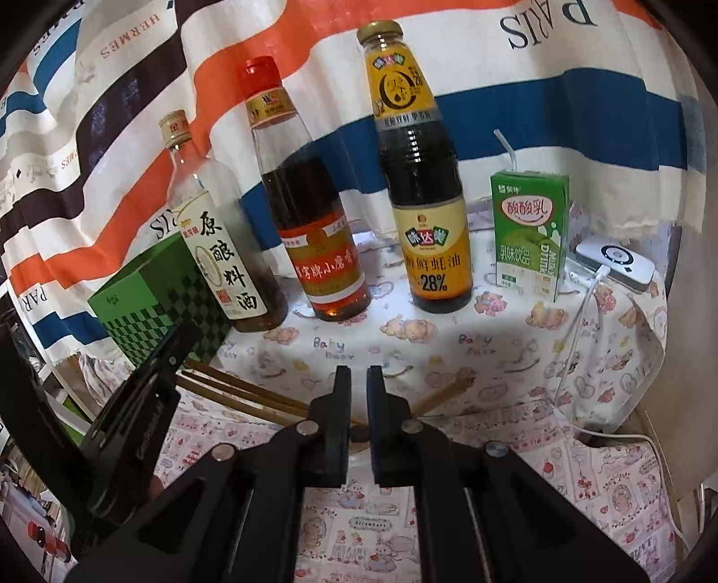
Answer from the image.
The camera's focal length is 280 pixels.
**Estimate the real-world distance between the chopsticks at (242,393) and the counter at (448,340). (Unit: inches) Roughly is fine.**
roughly 7 in

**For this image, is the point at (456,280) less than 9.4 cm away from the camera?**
no

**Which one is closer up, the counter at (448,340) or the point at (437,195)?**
the point at (437,195)

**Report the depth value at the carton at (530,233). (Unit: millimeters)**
roughly 189 mm

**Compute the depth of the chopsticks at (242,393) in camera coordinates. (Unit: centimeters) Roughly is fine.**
roughly 20 cm

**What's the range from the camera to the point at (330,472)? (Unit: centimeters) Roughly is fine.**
roughly 7 cm

